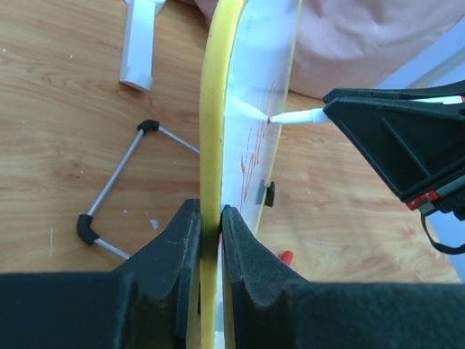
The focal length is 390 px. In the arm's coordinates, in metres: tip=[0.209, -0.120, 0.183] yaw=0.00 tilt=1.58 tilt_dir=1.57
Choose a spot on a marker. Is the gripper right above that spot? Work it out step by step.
Marker: pixel (308, 116)
Where the gripper would land: (211, 213)
Error right in the picture ~ 0.081 m
Error up in the picture ~ 0.111 m
Picture right, in the arm's axes = (cos(yaw), sin(yaw)) = (cos(0.00), sin(0.00)) = (1.000, 0.000)
Picture up, in the arm's axes = (-sin(yaw), cos(yaw)) = (0.000, 1.000)
Move = error right * picture right + error up * picture up = 0.081 * (1.000, 0.000) + 0.111 * (0.000, 1.000) = (0.081, 0.111) m
Goal = tip + move = (0.209, -0.120) + (0.081, 0.111) = (0.290, -0.009) m
Length of the move = sqrt(0.081**2 + 0.111**2) = 0.137 m
Lined up (within 0.02 m)? 0.137 >= 0.02, so no
